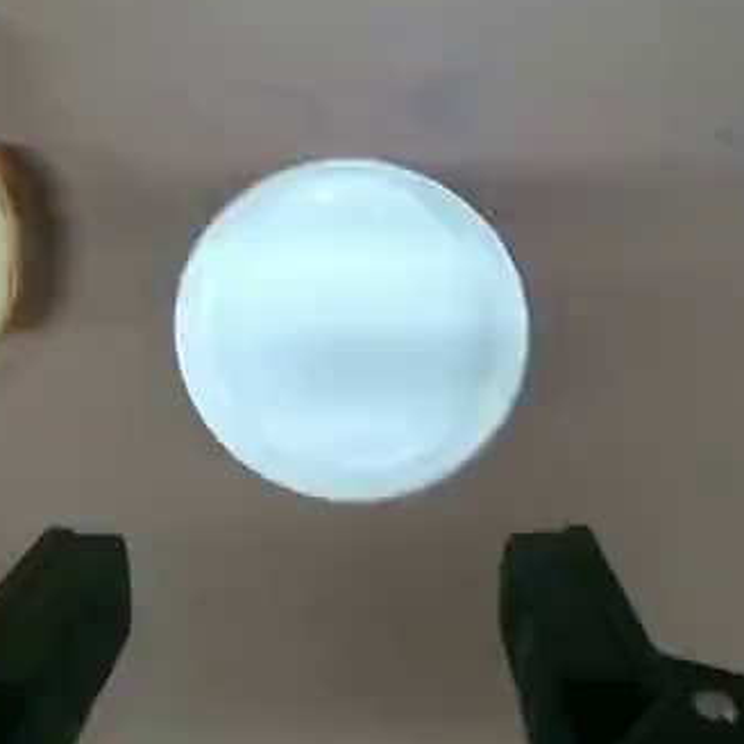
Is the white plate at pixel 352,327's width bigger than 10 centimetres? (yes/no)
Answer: Yes
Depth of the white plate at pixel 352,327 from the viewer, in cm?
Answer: Approx. 47.8 centimetres
